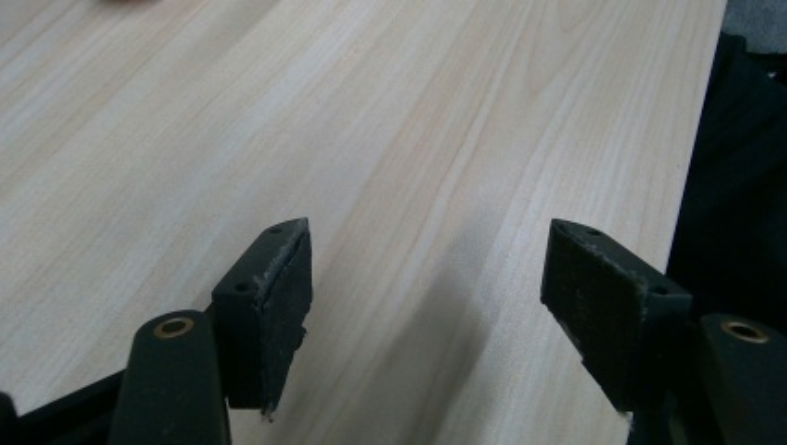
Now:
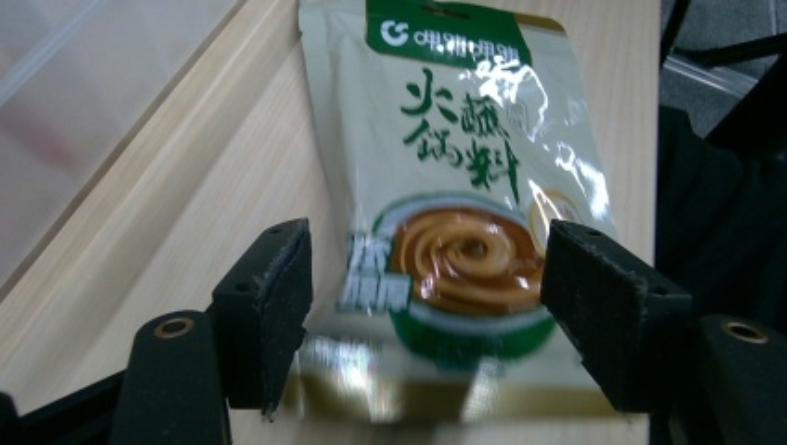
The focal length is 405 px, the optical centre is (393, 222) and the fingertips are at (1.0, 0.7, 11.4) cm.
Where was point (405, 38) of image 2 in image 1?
out of view
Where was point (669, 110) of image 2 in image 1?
[728, 37]
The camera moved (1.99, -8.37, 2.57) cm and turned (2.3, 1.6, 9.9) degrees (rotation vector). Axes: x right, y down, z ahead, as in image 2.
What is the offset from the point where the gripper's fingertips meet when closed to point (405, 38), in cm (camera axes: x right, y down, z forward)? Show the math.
Same point in image 1: out of view, so can't triangulate
Estimated depth ≈ 16.9 cm
Right of the camera = (x − centre x) × depth ÷ focal length = (405 − 393) × 16.9 ÷ 405 = 0.5 cm
Down from the camera = (y − centre y) × depth ÷ focal length = (38 − 222) × 16.9 ÷ 405 = -7.7 cm
From the fingertips = (right, down, depth) − fingertips = (0.5, -7.7, 16.9) − (1.0, 0.7, 11.4) = (-0.5, -8.4, 5.5) cm
Between the fingers? no
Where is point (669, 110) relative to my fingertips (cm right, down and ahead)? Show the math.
Same point in image 1: (728, 37)
Lens distortion: small
With the camera's turn undone = (728, 37) rotated by (-2.3, -1.6, -9.9) degrees = (670, 9)
Disparity in y = 9 − 110 = -101 px
Pixels from centre = 9 − 222 = -213 px
Depth = (focal length × move down − pixels from centre × move ahead) ÷ disparity = (405 × (-8.37) − (-213) × 2.57) ÷ (-101) = (-3389.85 − (-547.41)) ÷ (-101) = -2842.44 ÷ (-101) = 28.1 cm
Right of the camera ≈ 19.4 cm
Down from the camera ≈ -7.9 cm
From the fingertips = (right, down, depth) − fingertips = (19.4, -7.9, 28.1) − (1.0, 0.7, 11.4) = (18.4, -8.6, 16.7) cm
Between the fingers? no
